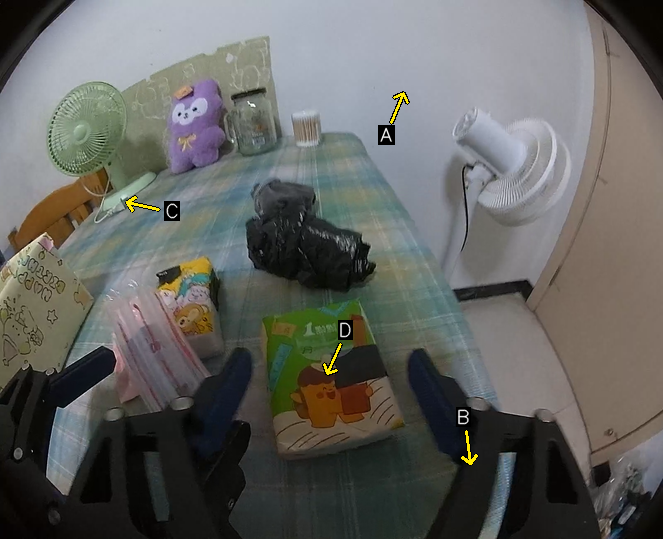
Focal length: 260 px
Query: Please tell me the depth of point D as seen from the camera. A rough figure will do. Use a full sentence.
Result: The distance between the lens and point D is 10 cm.
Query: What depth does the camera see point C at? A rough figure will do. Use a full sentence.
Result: Point C is at a depth of 39 cm.
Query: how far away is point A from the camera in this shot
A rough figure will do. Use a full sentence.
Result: In this image, the depth of point A is roughly 46 cm.
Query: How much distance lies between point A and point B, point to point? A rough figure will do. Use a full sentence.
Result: A string stretched from point A to point B would measure 67 cm.
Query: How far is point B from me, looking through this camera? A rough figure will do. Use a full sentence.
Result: Judging by eye, point B is 5 cm from the camera.
